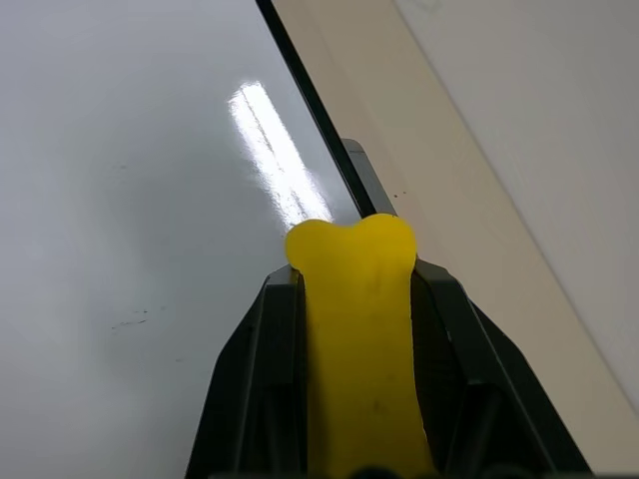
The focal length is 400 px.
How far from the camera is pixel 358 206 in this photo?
0.392 feet

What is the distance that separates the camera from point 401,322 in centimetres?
8.4

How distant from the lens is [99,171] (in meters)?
0.12

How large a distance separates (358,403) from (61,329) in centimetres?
8.3

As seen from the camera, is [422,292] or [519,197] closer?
[422,292]

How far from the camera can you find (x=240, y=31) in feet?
0.42

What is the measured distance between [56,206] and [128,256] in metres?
0.03

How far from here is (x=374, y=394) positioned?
0.08m

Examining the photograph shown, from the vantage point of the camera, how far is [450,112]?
389 mm

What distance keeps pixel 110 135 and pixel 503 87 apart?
342 mm

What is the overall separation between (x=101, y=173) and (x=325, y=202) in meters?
0.07

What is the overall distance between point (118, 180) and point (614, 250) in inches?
15.13

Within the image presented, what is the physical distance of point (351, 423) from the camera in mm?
81

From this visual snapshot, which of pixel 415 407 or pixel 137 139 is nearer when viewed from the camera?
pixel 415 407

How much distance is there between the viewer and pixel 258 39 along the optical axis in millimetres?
127

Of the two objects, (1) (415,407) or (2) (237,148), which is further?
(2) (237,148)

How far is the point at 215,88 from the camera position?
0.405 ft

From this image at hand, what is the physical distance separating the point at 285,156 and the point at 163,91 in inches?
1.73

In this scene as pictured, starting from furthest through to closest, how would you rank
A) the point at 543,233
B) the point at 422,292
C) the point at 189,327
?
the point at 543,233
the point at 189,327
the point at 422,292

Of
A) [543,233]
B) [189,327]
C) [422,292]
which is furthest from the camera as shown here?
[543,233]

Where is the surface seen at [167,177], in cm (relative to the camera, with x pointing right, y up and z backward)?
(-4.5, 1.9, -11.7)

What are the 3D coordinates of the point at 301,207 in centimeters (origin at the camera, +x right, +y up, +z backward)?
(-0.4, 1.0, -11.8)

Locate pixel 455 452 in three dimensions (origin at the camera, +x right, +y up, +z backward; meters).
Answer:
(0.024, -0.036, -0.066)
